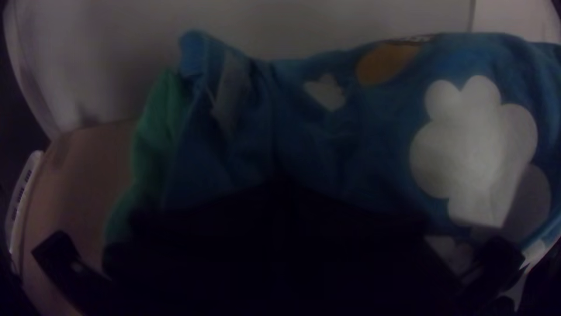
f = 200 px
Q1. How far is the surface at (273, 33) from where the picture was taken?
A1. about 38.5 cm

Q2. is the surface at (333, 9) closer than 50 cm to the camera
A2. yep

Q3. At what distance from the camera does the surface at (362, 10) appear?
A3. about 32.6 cm

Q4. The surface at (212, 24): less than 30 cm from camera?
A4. nope

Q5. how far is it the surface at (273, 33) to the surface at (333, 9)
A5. about 13.5 cm

